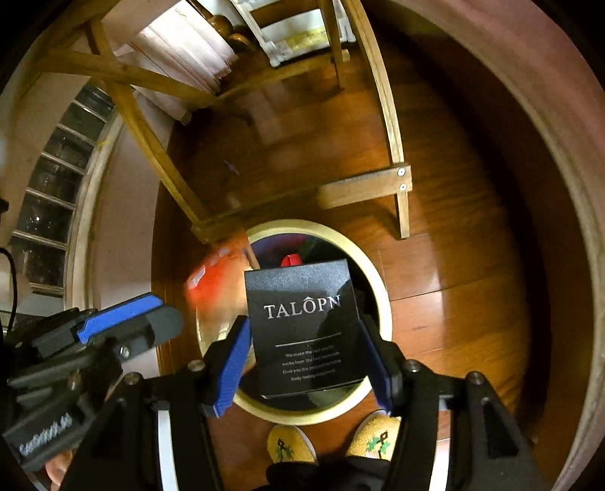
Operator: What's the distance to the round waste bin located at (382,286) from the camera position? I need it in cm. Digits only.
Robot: 21.5
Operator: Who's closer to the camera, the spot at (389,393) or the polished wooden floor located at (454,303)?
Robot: spot at (389,393)
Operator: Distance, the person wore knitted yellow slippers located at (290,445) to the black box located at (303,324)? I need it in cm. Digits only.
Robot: 47.6
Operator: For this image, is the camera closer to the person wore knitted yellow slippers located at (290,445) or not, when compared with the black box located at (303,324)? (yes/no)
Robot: no
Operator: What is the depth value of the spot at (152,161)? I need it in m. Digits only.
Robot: 0.316
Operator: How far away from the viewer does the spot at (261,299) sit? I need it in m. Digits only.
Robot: 0.119
